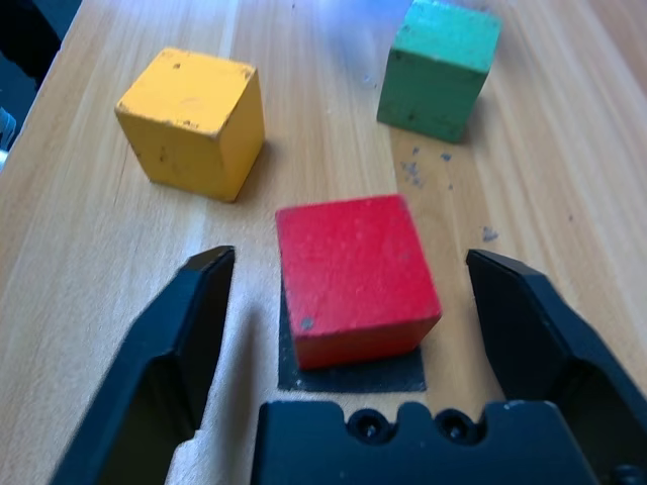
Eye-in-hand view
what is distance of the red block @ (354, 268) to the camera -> About 11.6 cm
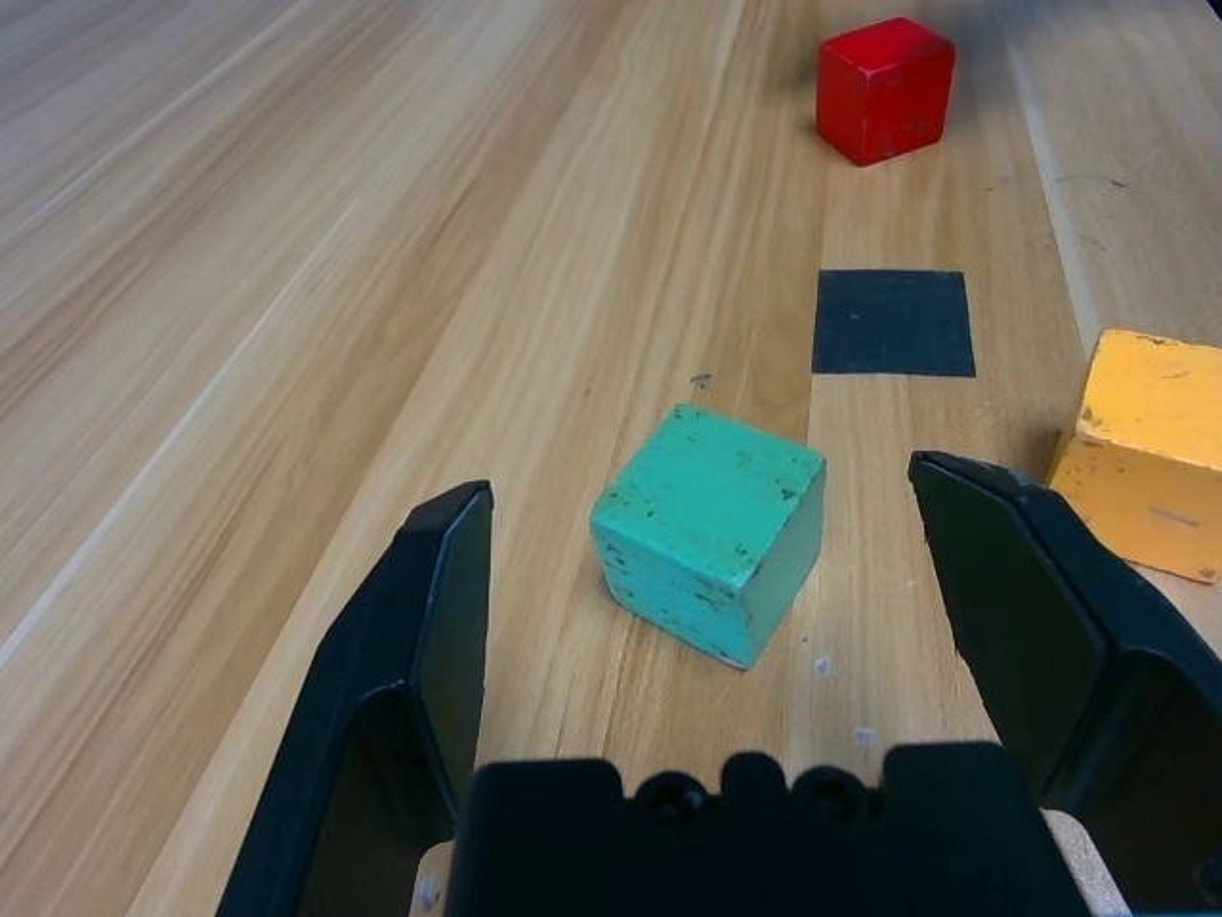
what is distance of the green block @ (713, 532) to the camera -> About 17.1 cm
